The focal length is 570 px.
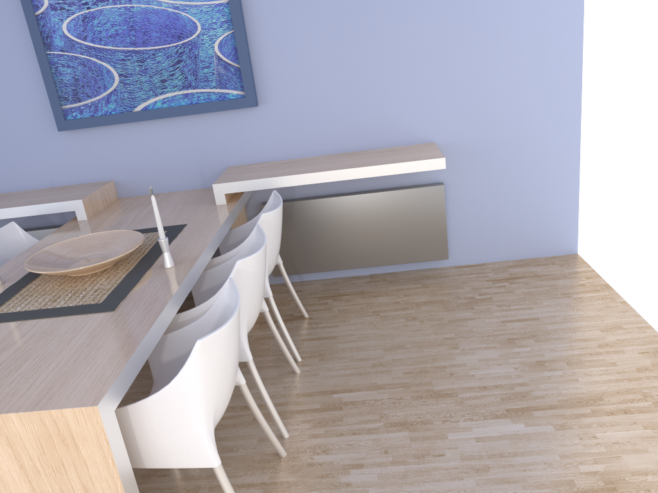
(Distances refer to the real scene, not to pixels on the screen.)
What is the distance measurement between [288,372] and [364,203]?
1252 mm

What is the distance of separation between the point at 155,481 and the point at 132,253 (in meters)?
0.99

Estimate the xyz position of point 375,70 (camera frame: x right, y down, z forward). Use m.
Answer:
(0.28, -1.04, 3.39)

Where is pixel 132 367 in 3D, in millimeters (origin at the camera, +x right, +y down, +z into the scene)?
(-584, 360, 1694)

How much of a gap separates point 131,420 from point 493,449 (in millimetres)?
1319

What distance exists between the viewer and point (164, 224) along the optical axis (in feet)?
9.81

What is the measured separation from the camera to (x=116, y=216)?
129 inches

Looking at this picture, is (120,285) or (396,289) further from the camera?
(396,289)

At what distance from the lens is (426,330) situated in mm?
3050

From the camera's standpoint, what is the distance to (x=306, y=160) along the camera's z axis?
3.48 metres

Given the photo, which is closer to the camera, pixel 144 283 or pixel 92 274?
pixel 144 283

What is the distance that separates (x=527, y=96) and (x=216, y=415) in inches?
105

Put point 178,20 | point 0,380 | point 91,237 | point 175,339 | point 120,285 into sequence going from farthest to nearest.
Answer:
1. point 178,20
2. point 91,237
3. point 120,285
4. point 175,339
5. point 0,380

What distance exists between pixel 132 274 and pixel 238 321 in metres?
0.76

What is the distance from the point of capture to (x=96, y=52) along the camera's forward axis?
11.0 feet

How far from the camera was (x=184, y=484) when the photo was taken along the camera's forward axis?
219 centimetres

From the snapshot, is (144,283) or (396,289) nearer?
(144,283)

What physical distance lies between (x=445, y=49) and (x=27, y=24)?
2.43 m

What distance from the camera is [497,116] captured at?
345cm

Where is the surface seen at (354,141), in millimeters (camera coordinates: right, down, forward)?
(158, -652, 3539)

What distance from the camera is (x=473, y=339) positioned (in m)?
2.91

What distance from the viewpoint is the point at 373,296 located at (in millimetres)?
3515

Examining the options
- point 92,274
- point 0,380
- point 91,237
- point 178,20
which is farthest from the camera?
point 178,20
